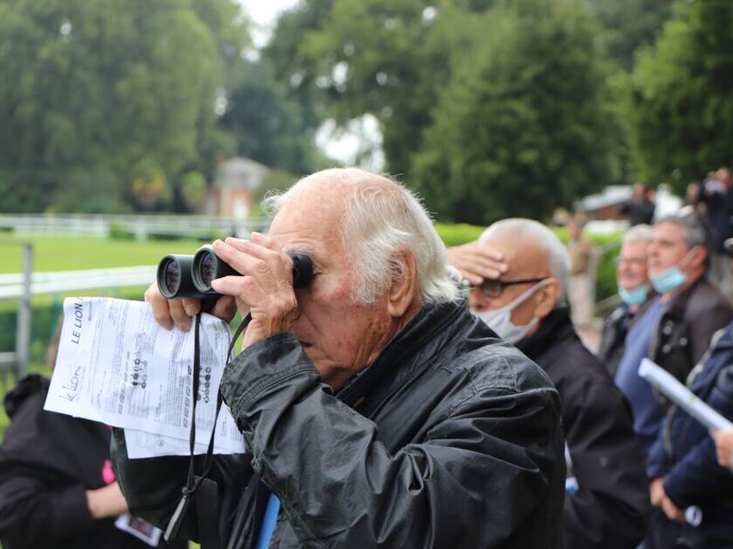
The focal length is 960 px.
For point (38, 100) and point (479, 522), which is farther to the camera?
point (38, 100)

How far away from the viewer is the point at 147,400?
2189 millimetres

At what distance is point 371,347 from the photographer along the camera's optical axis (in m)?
2.12

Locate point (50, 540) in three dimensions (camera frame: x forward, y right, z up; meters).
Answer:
(3.55, -1.17, -0.99)

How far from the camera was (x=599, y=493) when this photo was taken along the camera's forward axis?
3186mm

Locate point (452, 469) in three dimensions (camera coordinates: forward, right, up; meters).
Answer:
(1.79, 0.16, -0.37)

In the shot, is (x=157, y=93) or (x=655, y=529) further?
(x=157, y=93)

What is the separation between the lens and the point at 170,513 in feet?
8.13

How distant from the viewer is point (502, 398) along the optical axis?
6.23 ft

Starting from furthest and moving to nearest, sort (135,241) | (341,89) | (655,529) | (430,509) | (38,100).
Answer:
(38,100), (341,89), (135,241), (655,529), (430,509)

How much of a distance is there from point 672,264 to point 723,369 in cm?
149

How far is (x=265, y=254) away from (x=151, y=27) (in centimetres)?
5888

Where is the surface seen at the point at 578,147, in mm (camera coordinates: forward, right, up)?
(22707, 5048, 3014)

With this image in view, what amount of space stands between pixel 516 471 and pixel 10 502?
92.9 inches

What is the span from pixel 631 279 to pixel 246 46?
75992mm

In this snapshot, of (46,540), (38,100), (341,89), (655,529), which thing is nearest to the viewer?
(46,540)

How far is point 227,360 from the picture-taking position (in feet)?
6.94

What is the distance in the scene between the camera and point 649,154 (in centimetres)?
1520

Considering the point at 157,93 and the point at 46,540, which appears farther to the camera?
the point at 157,93

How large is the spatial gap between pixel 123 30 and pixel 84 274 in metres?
48.0

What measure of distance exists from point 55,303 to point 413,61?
30.1 m

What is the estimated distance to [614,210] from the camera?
43.6 meters

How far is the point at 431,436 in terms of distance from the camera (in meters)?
1.92
